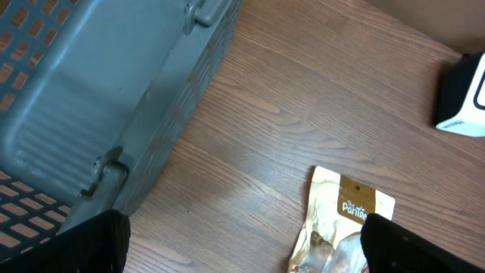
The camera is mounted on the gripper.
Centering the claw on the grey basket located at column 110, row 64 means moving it 215 mm to the left and 4 mm up.
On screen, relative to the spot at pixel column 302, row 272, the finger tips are higher.
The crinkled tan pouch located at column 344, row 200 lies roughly 330 mm from the fingertips.
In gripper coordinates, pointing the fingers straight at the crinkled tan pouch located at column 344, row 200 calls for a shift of 156 mm to the right and 182 mm down.
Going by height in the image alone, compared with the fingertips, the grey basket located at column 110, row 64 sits higher.
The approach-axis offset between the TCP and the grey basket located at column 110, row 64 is 335 mm.
